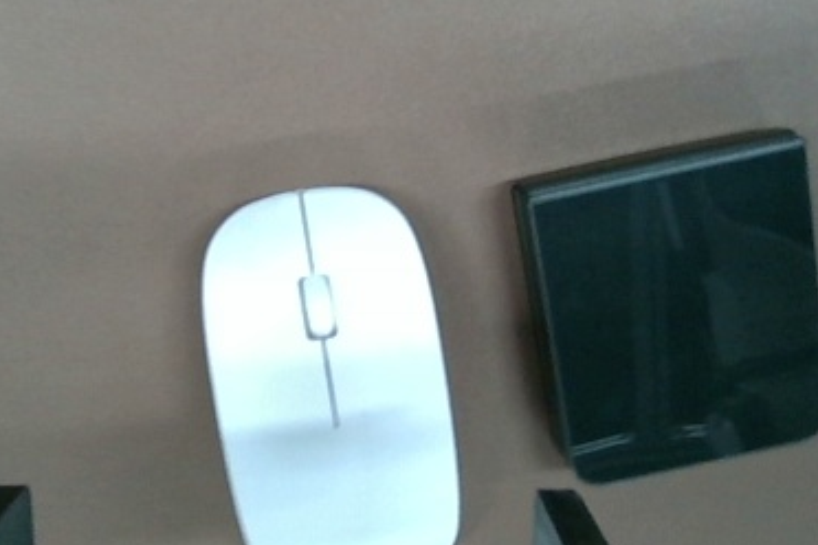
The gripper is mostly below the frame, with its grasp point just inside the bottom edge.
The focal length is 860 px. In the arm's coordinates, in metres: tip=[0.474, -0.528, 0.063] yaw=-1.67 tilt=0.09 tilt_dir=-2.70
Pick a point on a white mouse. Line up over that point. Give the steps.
White mouse: pixel (326, 383)
Spot straight below the gripper: (285, 441)
Gap right in the picture: about 0.011 m
Gap up in the picture: about 0.015 m
Picture right, in the arm's axes = (cos(yaw), sin(yaw)) = (cos(-1.67), sin(-1.67)) = (-0.099, -0.995)
Picture up, in the arm's axes = (-sin(yaw), cos(yaw)) = (0.995, -0.099)
Move = gap right * picture right + gap up * picture up = 0.011 * (-0.099, -0.995) + 0.015 * (0.995, -0.099) = (0.014, -0.012) m
New position = tip + move = (0.474, -0.528) + (0.014, -0.012) = (0.488, -0.540) m
Length of the move = sqrt(0.014^2 + (-0.012)^2) = 0.018 m
Lined up before the move (within 0.02 m)? 0.018 < 0.02, so yes
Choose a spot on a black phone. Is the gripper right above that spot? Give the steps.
Black phone: pixel (676, 306)
Spot straight below the gripper: (285, 441)
Gap right in the picture: about 0.101 m
Gap up in the picture: about 0.028 m
Picture right, in the arm's axes = (cos(yaw), sin(yaw)) = (cos(-1.67), sin(-1.67)) = (-0.099, -0.995)
Picture up, in the arm's axes = (-sin(yaw), cos(yaw)) = (0.995, -0.099)
Move = gap right * picture right + gap up * picture up = 0.101 * (-0.099, -0.995) + 0.028 * (0.995, -0.099) = (0.018, -0.103) m
New position = tip + move = (0.474, -0.528) + (0.018, -0.103) = (0.492, -0.631) m
Length of the move = sqrt(0.018^2 + (-0.103)^2) = 0.105 m
Lined up (within 0.02 m)? 0.105 >= 0.02, so no
